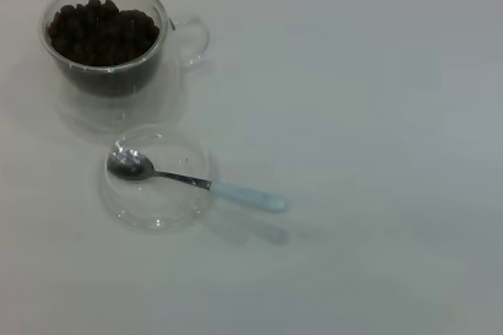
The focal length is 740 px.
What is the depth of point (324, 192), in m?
0.55
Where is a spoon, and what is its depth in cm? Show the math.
Position in the image: (128, 165)
Edges: (108, 158), (278, 212)
Size in the image = √((278 - 108)² + (212 - 158)²) = 178 px
Actual size ≈ 13.3 cm
Distance = focal length · actual size / size in the image = 740 · 13.3 / 178 = 55.3 cm
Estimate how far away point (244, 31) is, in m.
0.63
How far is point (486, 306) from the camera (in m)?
0.52
